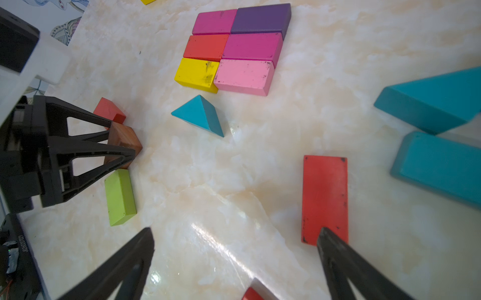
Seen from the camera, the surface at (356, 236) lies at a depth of 12 cm.
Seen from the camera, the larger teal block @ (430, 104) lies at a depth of 10 cm.
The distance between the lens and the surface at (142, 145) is 23 cm.
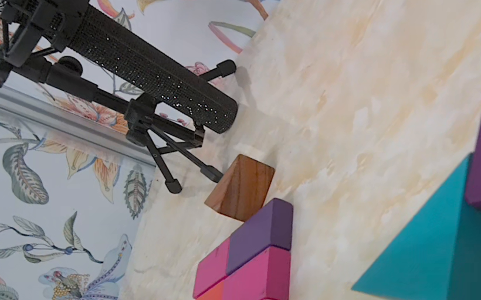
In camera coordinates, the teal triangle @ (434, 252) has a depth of 10 cm.
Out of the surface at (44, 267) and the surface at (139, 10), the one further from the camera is the surface at (44, 267).
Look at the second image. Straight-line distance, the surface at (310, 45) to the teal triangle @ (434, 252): 25 cm.
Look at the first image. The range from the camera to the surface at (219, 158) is 18 cm.
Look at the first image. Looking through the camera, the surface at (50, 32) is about 44 cm away.
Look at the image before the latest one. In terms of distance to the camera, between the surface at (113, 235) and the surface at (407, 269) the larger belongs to the surface at (113, 235).
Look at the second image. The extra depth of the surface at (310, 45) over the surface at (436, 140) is 17 cm.
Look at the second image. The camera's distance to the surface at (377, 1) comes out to 25 cm.
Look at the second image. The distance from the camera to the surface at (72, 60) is 46 cm.
